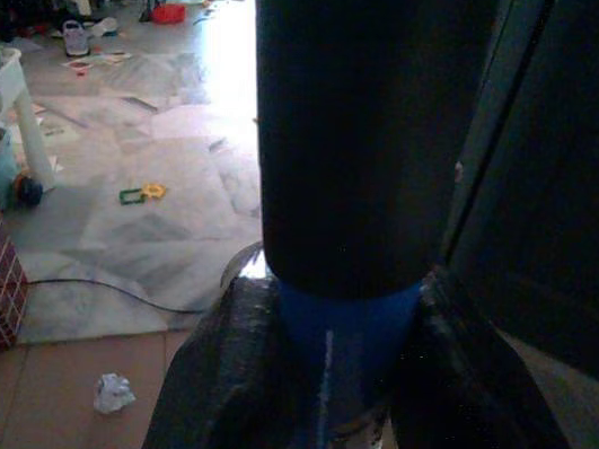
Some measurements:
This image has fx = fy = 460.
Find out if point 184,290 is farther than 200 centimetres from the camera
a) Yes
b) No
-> b
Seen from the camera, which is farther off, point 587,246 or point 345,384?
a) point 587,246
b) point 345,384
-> a
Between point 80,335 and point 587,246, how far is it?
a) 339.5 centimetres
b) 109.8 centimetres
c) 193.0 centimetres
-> b
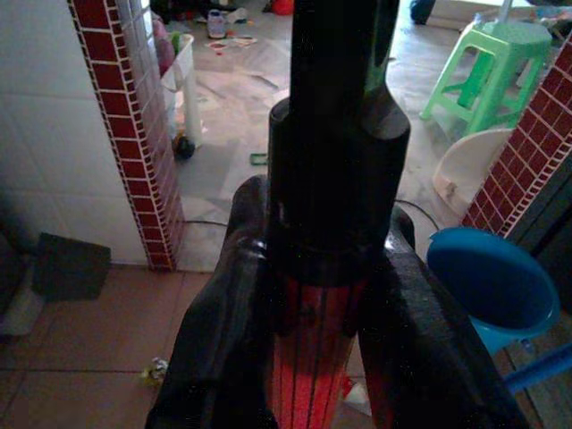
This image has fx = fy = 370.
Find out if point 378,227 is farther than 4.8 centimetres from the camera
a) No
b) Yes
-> b
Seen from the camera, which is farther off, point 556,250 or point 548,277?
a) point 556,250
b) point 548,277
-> a
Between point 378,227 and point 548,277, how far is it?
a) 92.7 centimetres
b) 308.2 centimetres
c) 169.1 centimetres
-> a
